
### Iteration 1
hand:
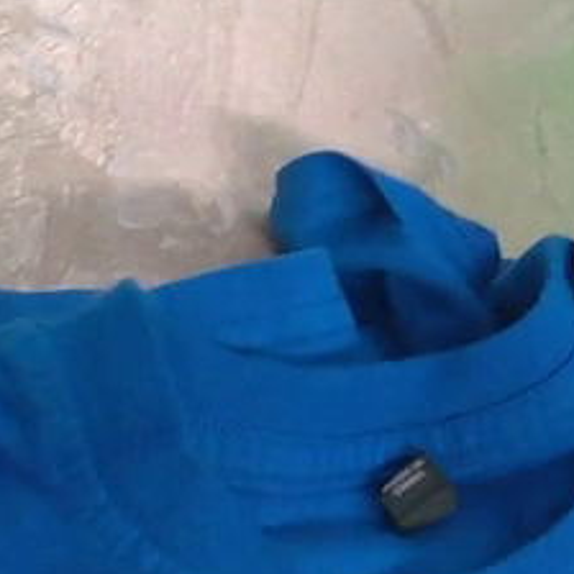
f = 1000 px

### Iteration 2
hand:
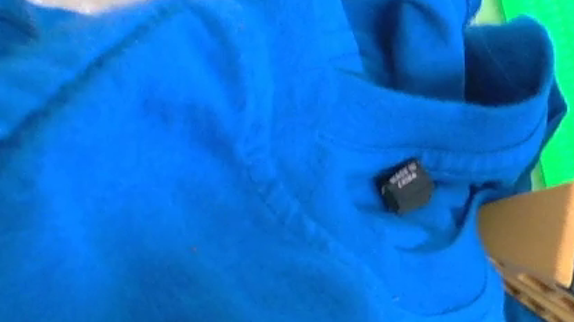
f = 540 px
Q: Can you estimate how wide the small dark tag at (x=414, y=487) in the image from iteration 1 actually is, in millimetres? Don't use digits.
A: sixteen millimetres
